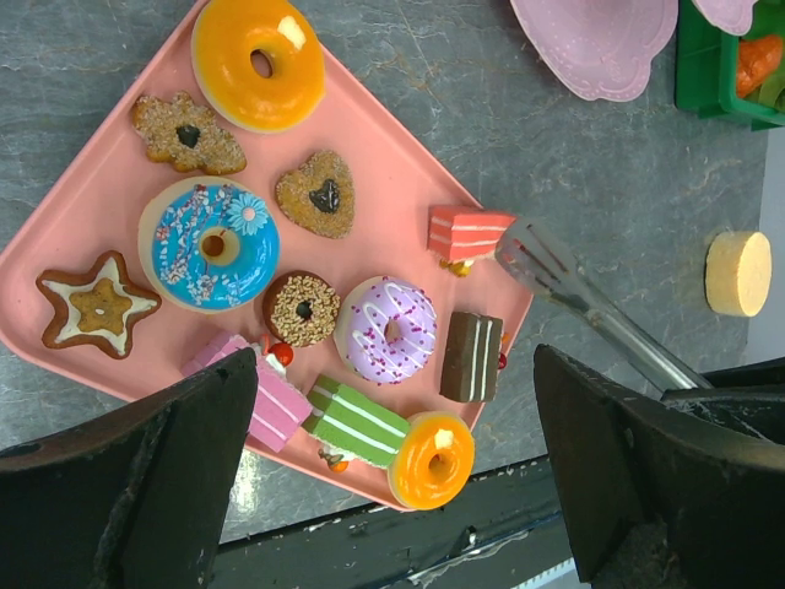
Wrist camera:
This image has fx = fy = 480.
If paper is unrolled rightward across the image from beyond both, which of the star-shaped toy cookie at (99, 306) or the big toy donut at (233, 30) vanishes under it first?
[a] the star-shaped toy cookie
[b] the big toy donut
-> a
If the star-shaped toy cookie should be pushed toward the big toy donut at (233, 30), do the fingers go on its left or right side in the camera image?
[a] right
[b] left
-> b
If the plastic tray at (88, 215) were shoved to the left across the picture, would it head toward the edge or the middle?
[a] the edge
[b] the middle
-> a
Measuring in pixels up from the bottom edge of the photo, is the big toy donut at (233, 30) at a lesser height than the star-shaped toy cookie?
[a] yes
[b] no
-> b
Swiping the blue-glazed toy donut at (209, 233) away from the gripper: right or left, from the camera's view?
[a] right
[b] left
-> b
